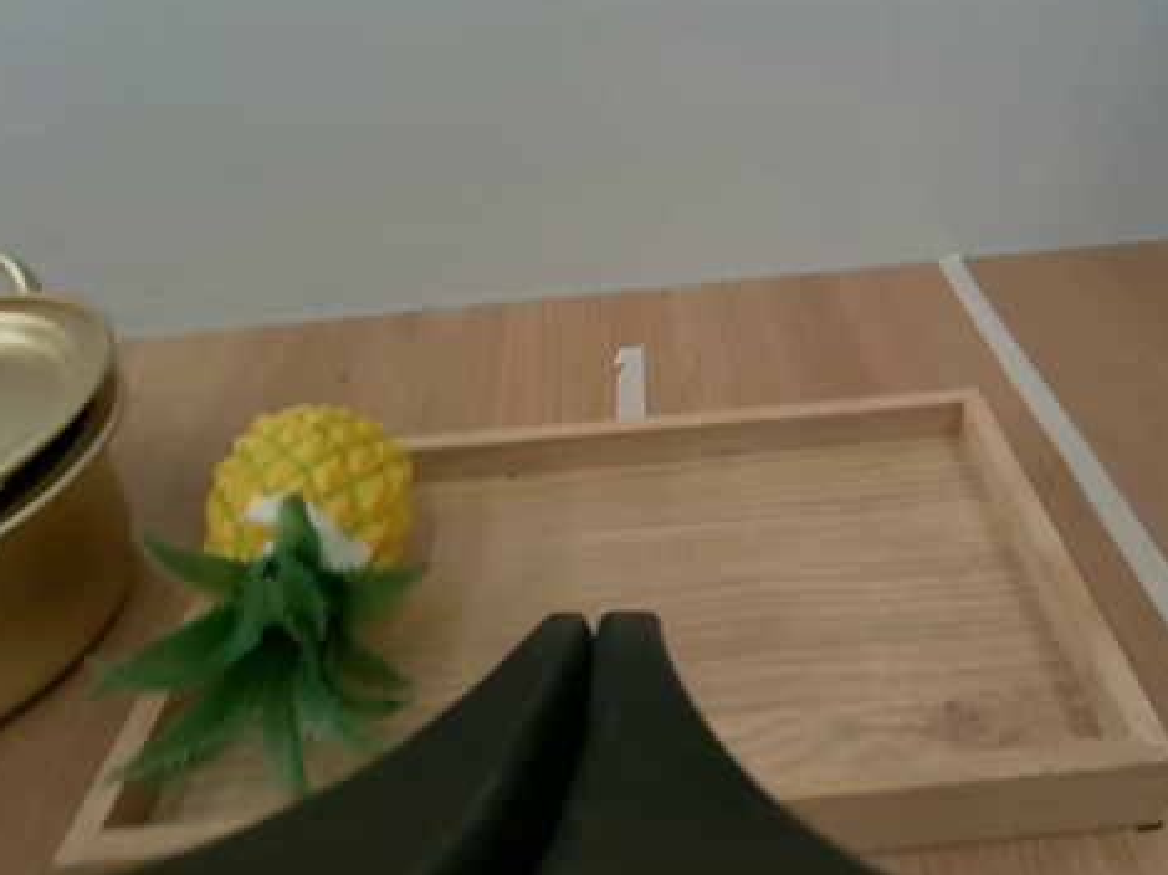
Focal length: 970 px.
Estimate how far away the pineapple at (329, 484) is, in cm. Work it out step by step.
Actual size ≈ 5.6 cm
Edge pixels: (212, 476), (410, 490)
Apparent size = √((410 − 212)² + (490 − 476)²) = 198 px
Distance from the camera = focal length × actual size ÷ apparent size = 970 × 5.6 ÷ 198 = 27.4 cm
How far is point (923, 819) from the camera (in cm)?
22.6
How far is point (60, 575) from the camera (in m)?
0.281
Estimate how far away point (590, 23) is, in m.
0.416
